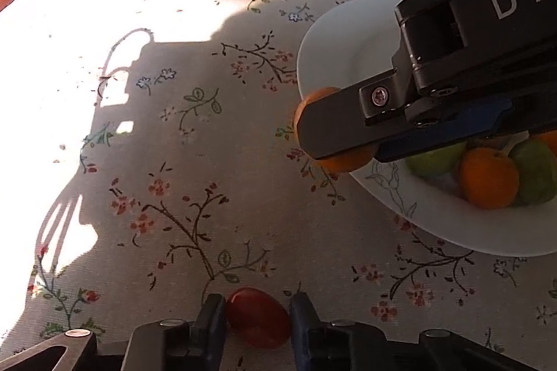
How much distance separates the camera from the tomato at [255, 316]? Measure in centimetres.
15.3 cm

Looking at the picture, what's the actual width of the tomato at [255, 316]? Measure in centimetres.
2.7 cm

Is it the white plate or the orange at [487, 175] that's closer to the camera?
the orange

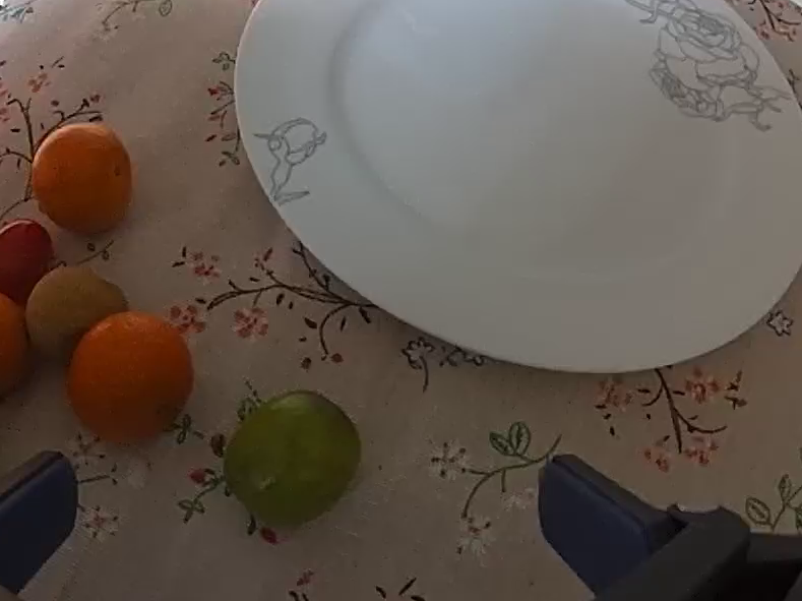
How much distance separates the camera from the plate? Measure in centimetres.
24.5 cm

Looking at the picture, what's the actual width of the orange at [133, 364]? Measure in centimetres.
3.3 cm

